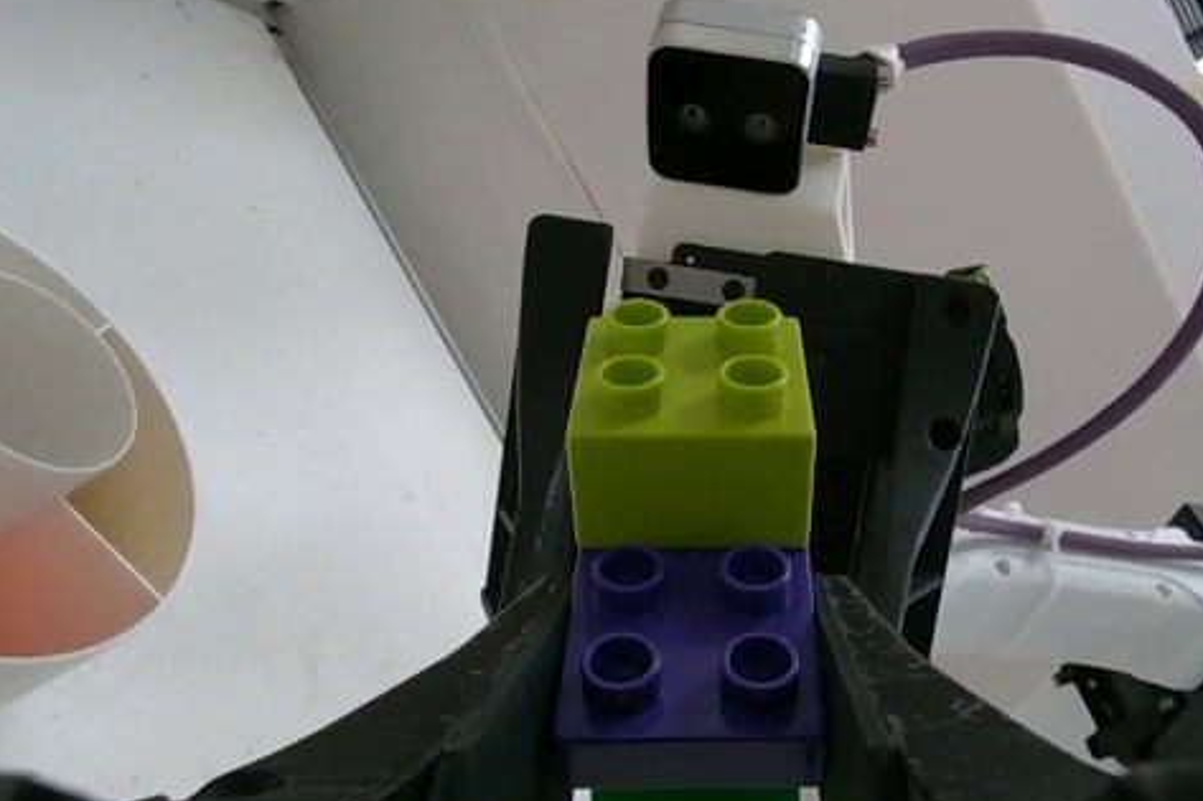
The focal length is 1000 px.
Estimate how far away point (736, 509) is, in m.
0.131
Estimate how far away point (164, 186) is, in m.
0.561
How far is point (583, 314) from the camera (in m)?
0.241
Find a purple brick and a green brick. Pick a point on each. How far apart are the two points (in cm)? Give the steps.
Purple brick: pixel (687, 675), depth ≈ 11.5 cm
Green brick: pixel (693, 420), depth ≈ 12.7 cm
Gap in the image plane ≈ 3.0 cm
Depth gap = 12.7 - 11.5 = 1.2 cm
Straight-line distance = √(gap in the image plane² + depth gap²) = √(3.0² + 1.2²) = 3.2 cm
